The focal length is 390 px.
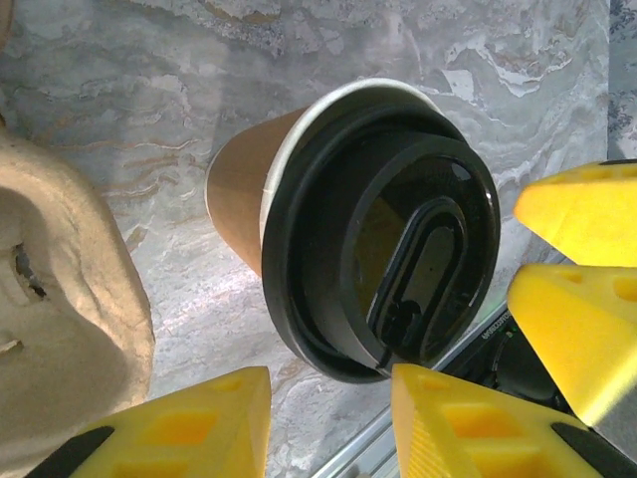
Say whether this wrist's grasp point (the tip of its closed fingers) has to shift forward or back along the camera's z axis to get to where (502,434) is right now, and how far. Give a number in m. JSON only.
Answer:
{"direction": "back", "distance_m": 0.025}

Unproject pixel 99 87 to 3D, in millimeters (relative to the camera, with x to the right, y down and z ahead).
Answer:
(-89, -61, 154)

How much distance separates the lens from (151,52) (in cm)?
16.2

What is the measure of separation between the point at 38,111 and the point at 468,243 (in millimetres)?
163

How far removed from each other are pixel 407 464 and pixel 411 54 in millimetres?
232

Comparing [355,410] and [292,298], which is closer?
[292,298]

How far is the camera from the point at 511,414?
0.218ft

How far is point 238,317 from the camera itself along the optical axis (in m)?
0.21

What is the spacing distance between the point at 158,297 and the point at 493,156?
0.26m

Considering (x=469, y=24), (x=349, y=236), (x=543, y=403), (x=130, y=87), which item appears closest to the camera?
(x=349, y=236)

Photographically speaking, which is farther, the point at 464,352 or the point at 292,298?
the point at 464,352

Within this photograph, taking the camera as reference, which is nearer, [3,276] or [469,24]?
[3,276]

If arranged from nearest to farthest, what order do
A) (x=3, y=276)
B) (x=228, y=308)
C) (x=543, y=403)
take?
1. (x=3, y=276)
2. (x=228, y=308)
3. (x=543, y=403)

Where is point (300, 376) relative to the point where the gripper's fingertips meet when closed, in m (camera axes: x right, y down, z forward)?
(-0.016, 0.050, 0.149)

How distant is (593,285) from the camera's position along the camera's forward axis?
10.0cm

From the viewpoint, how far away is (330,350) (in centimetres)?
11.3

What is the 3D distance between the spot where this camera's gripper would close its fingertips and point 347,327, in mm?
15

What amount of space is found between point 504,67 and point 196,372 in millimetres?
301

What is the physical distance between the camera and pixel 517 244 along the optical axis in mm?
356

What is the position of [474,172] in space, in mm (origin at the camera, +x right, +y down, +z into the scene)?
(45, -20, 117)

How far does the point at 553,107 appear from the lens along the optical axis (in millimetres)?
346

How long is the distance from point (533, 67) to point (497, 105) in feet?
0.19

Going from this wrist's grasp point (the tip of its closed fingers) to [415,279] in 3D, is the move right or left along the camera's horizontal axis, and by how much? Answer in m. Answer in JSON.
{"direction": "right", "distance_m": 0.025}

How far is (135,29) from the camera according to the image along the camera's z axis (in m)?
0.16

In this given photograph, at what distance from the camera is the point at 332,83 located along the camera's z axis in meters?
0.21

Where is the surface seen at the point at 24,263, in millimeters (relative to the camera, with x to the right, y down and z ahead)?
(-106, 8, 137)

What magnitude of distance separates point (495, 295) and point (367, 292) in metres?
0.29
